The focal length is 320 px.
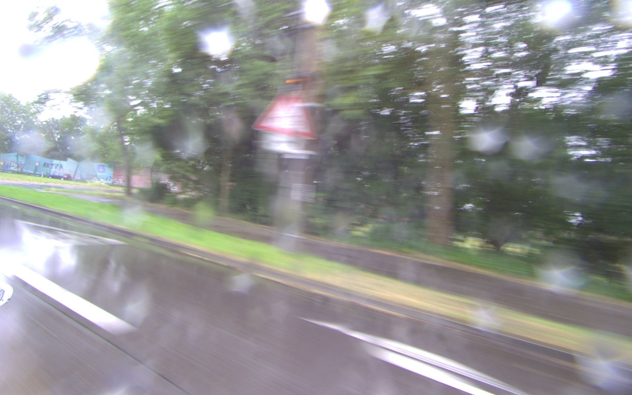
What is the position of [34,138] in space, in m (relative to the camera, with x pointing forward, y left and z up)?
(72.26, 63.06, 14.62)

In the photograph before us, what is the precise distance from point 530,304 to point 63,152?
9346cm

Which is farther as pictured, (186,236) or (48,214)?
(48,214)

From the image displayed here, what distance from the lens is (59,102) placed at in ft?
72.0

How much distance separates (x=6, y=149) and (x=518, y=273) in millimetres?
98467

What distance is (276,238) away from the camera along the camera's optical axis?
1295 centimetres

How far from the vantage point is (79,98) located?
80.5ft

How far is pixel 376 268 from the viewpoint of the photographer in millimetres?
8844

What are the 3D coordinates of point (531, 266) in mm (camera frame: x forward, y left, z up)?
(9909, -6513, -1753)

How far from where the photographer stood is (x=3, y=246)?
627 centimetres

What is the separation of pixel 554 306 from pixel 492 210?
7.49 m

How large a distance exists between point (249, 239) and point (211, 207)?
851 centimetres

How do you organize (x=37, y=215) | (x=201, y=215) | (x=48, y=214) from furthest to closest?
(x=201, y=215), (x=37, y=215), (x=48, y=214)

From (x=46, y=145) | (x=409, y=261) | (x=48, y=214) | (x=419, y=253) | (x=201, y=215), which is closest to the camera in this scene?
(x=409, y=261)

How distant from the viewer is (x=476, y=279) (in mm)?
8769

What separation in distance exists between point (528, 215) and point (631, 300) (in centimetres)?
406

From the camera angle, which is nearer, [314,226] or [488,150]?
[488,150]

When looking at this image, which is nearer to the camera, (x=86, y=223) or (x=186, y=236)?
(x=186, y=236)

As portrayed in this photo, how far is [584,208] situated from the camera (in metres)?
8.61

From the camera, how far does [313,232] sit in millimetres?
14064

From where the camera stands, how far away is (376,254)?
11502 mm

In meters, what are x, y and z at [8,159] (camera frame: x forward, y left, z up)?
(71.80, 68.27, 9.91)

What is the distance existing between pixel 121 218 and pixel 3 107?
86455 millimetres
